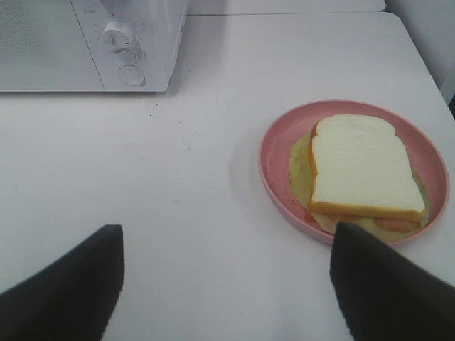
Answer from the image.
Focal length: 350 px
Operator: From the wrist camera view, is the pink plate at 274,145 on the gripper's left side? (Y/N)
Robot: N.
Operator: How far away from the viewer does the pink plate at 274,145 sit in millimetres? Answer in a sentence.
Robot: The pink plate at 274,145 sits 452 mm from the camera.
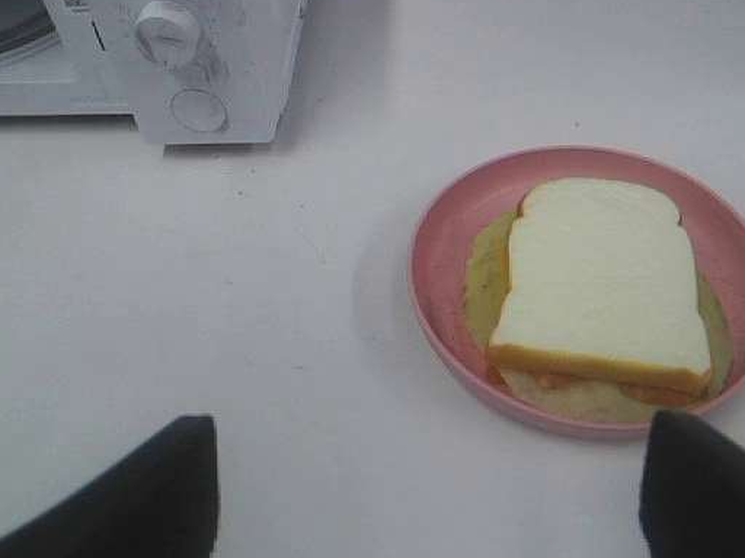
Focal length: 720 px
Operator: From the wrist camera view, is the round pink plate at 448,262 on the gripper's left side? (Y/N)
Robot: N.
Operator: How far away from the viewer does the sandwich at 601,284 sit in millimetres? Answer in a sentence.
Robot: The sandwich at 601,284 sits 384 mm from the camera.
